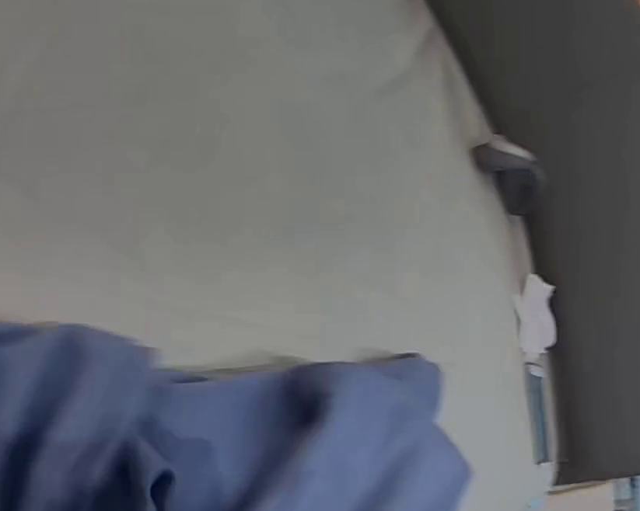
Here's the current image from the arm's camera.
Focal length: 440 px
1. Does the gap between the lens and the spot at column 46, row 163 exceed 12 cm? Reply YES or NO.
YES
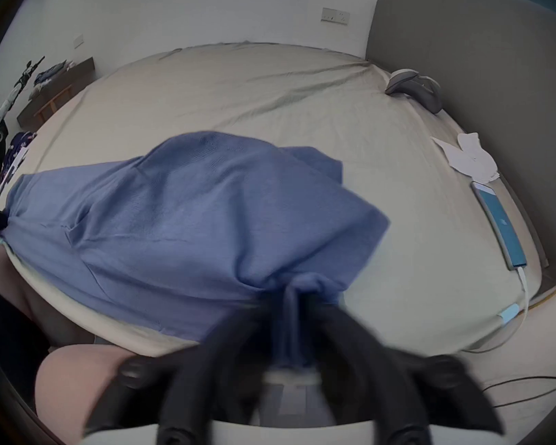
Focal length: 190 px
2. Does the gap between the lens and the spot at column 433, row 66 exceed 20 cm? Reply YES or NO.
YES
